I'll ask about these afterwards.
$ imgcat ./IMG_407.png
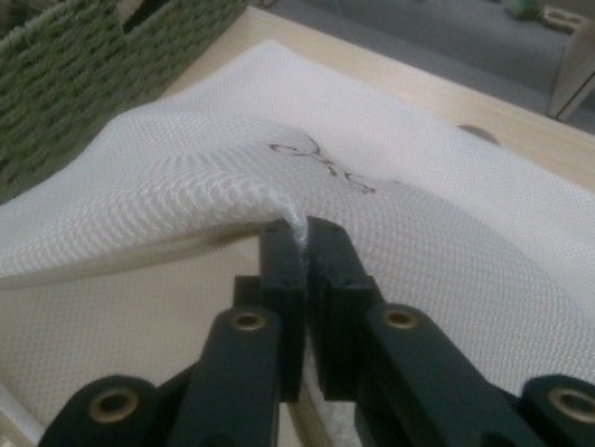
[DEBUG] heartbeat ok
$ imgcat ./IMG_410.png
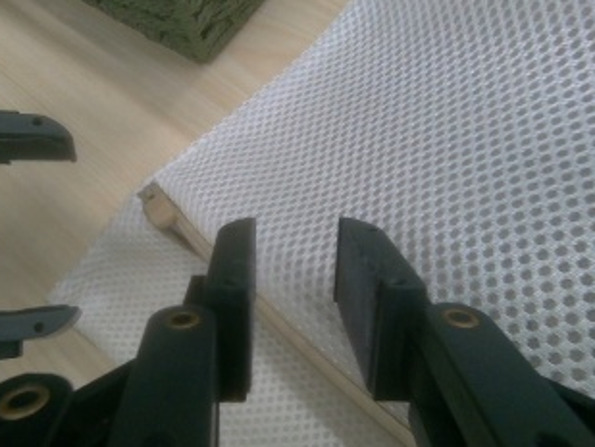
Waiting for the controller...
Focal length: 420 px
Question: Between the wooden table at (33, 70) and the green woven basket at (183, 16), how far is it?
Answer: Approx. 11.4 cm.

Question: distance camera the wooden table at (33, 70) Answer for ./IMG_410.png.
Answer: Approx. 23.9 cm.

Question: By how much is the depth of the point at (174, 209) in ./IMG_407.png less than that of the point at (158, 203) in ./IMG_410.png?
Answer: 7.4 cm.

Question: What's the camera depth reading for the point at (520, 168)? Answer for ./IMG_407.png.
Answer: Approx. 39.6 cm.

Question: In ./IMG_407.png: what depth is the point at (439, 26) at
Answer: Approx. 194.2 cm.

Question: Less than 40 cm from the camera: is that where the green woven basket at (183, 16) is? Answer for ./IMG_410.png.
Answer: Yes.

